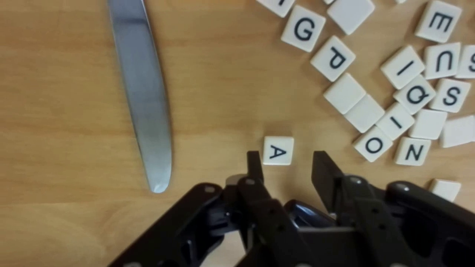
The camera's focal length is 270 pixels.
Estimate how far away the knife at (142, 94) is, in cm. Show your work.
True size ≈ 2.3 cm
Edges: (126, 98), (165, 89)
Size in pixels = √((165 − 126)² + (98 − 89)²) = 40 px
Depth = focal length × true size ÷ size in pixels = 270 × 2.3 ÷ 40 = 15.5 cm
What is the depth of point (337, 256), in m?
0.08
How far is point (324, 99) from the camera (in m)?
0.16
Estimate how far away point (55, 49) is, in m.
0.15
